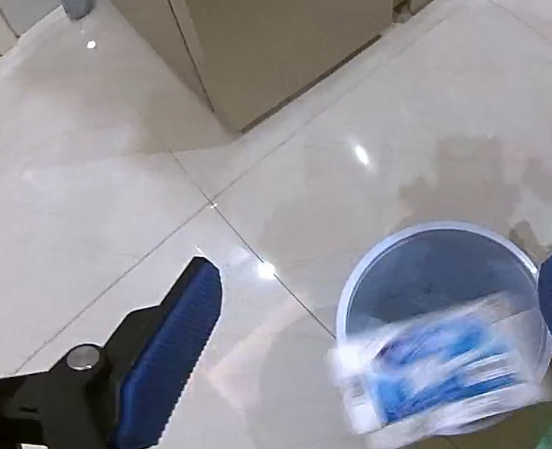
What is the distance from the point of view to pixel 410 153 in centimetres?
84.5

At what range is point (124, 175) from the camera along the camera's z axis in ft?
3.070

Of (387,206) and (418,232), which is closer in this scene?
(418,232)

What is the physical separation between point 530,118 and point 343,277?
492 millimetres

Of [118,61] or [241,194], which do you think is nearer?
[241,194]

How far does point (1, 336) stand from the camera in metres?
0.867

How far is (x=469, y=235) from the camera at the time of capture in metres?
0.521

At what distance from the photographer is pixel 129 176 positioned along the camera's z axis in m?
0.933

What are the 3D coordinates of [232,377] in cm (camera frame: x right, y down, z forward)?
(-8.0, 25.5, 76.1)

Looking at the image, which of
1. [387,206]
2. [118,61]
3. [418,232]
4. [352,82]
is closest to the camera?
[418,232]

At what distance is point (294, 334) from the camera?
2.522 feet

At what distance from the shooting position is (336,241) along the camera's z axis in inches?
31.98

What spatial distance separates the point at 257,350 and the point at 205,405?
0.134 metres

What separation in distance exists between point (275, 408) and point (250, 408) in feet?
0.137

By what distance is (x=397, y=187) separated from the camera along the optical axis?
828 millimetres

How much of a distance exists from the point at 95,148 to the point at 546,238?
3.025 feet

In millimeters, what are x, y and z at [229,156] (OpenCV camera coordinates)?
(-90, -129, 907)

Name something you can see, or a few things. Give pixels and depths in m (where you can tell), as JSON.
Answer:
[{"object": "flattened blue-and-white medicine box", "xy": [433, 369]}, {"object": "round pale-blue trash bin", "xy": [430, 268], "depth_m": 0.628}]
